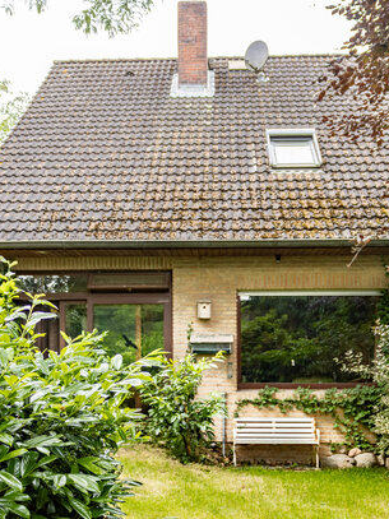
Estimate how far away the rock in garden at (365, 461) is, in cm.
777.0
